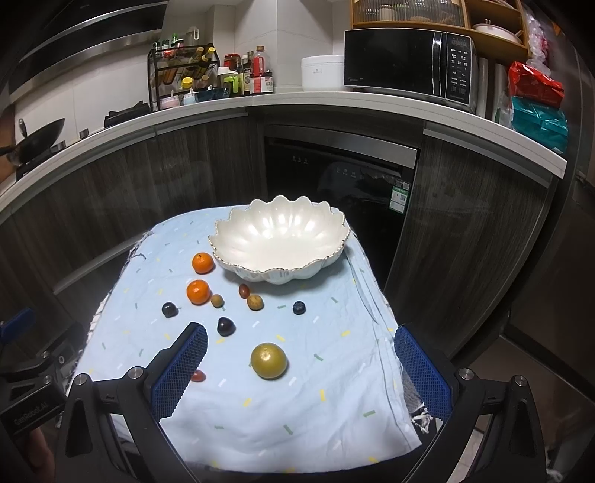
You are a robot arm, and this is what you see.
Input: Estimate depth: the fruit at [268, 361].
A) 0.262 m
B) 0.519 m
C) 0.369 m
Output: A) 0.262 m
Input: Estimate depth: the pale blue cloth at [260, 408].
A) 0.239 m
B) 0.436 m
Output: A) 0.239 m
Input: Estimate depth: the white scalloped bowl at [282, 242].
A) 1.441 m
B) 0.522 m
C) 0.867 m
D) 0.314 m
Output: B) 0.522 m
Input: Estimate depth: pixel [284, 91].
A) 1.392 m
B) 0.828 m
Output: B) 0.828 m
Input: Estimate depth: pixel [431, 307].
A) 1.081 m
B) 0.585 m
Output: B) 0.585 m
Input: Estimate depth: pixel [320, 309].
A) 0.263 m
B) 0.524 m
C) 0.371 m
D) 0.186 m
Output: C) 0.371 m
